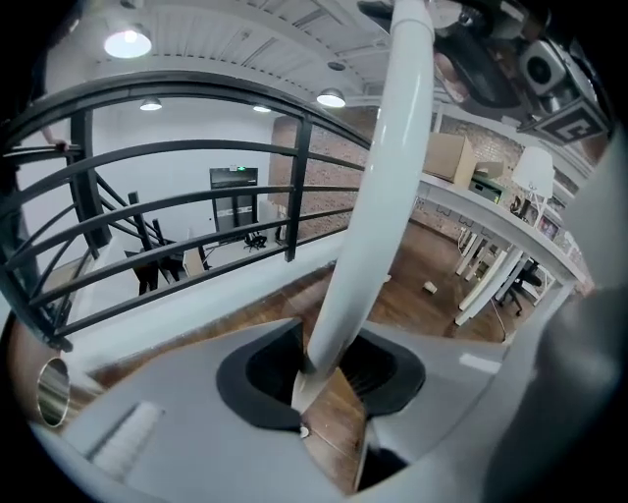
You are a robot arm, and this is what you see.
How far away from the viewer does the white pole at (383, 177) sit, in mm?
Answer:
~62 mm
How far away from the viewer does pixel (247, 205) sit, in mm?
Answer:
~6197 mm
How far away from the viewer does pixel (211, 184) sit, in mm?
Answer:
~4528 mm
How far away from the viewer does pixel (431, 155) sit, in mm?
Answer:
~343 mm
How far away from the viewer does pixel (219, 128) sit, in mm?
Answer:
~3589 mm
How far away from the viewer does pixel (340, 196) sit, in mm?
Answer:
~4067 mm
